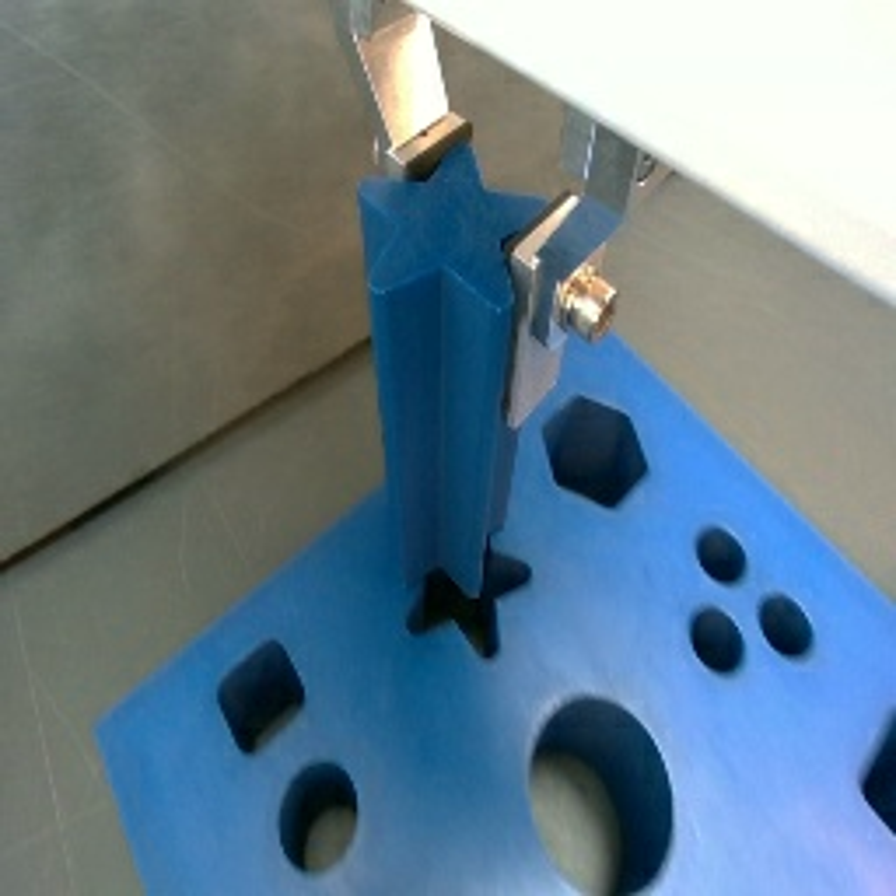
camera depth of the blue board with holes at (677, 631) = 0.187 m
